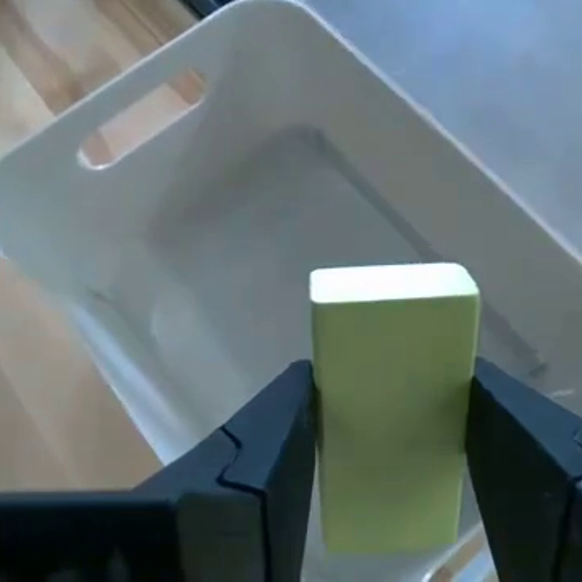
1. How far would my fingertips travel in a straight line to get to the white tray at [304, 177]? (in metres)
about 0.169 metres
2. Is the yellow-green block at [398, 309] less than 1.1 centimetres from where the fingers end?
no
